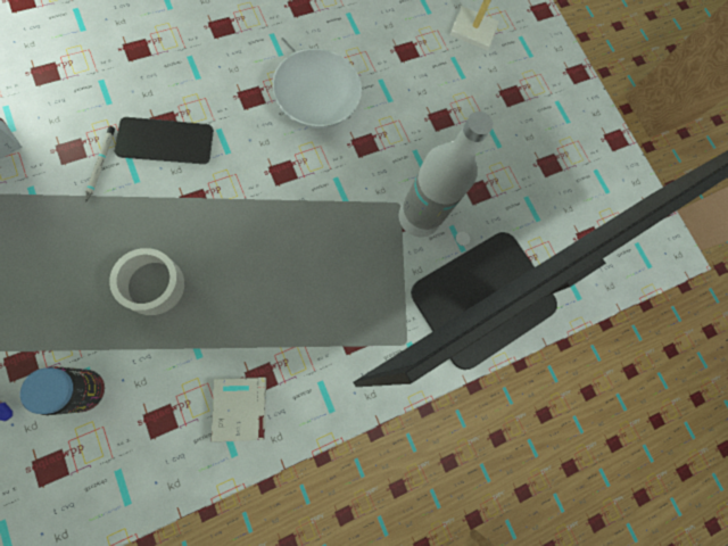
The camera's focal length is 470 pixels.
the phone near <164, 140> distance to camera:
31.4 inches.
true distance the phone near <164, 140> to pixel <504, 248>:
24.3 inches.
nearer item, pixel <685, 481> vs pixel <77, 254>:
Pixel <77, 254>.
the pen near <99, 162> z-depth:
30.4 inches.
camera-to-pixel <259, 416> distance:
27.2 inches.
